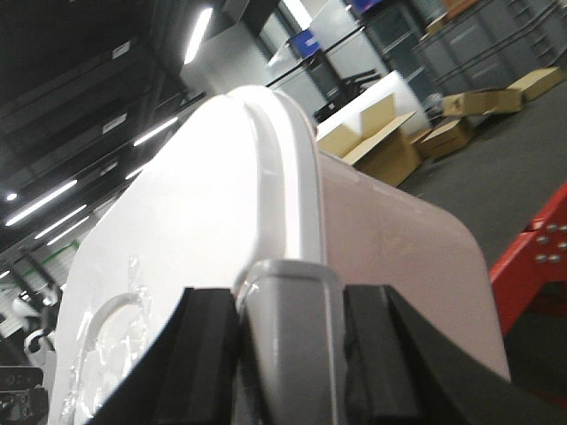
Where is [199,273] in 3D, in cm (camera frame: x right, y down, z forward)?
(-3.1, 2.8, 16.3)

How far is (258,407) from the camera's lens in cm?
10.0

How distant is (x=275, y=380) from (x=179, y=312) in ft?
0.085

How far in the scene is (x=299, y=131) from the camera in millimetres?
164

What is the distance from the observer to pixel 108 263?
0.244 meters

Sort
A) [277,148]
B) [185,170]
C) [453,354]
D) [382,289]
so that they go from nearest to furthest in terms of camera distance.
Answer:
[453,354]
[382,289]
[277,148]
[185,170]

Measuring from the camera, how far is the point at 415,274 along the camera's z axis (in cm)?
19.7

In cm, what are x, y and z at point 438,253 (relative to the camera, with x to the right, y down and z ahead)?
(7.7, 2.8, 21.9)

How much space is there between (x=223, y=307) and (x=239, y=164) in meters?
0.076

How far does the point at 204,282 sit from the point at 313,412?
0.072 m

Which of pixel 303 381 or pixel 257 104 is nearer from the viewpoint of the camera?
pixel 303 381

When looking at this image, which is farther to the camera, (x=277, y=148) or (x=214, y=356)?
(x=277, y=148)

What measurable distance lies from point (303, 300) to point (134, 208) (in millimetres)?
158

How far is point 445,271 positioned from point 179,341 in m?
0.165

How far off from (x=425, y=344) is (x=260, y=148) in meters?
0.097

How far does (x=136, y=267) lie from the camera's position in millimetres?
212

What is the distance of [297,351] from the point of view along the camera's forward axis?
0.329ft

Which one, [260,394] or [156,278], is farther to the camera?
[156,278]

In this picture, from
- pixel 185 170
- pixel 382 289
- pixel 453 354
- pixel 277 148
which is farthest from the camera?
pixel 185 170

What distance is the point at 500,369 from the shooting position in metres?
0.224

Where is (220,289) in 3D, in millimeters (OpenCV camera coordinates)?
(-15, 23, 108)

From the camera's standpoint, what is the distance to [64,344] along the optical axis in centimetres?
26.8

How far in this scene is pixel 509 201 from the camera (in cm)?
104.3
